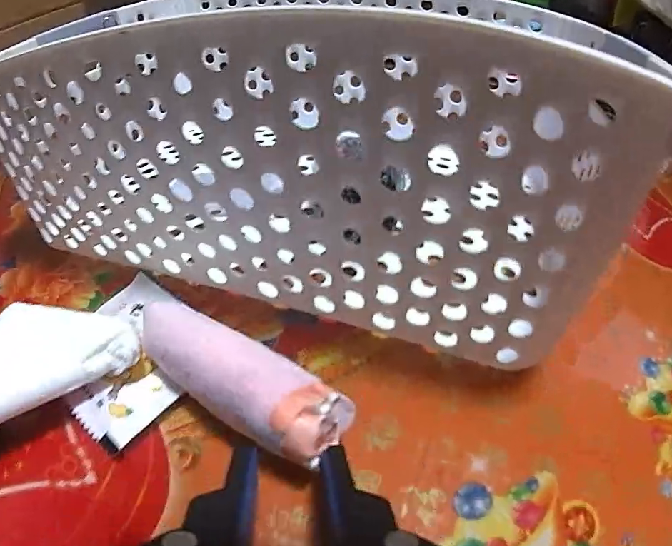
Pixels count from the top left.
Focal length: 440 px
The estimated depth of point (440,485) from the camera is 0.128 m.
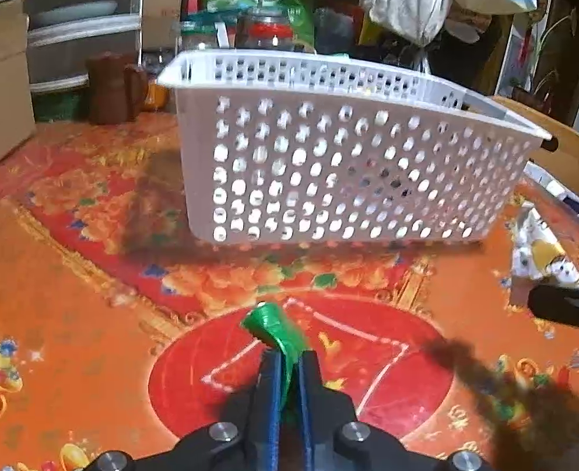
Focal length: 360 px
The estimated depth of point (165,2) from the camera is 0.807 m.
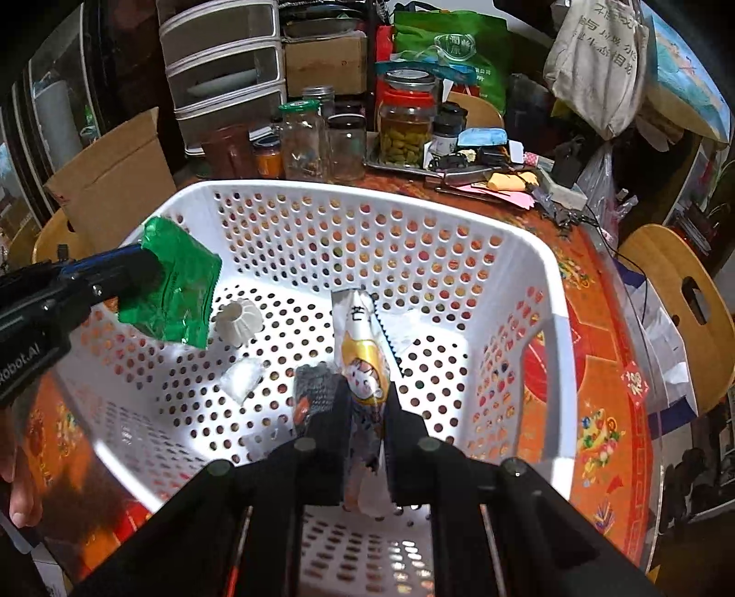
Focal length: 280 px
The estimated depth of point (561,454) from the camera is 0.079 m.
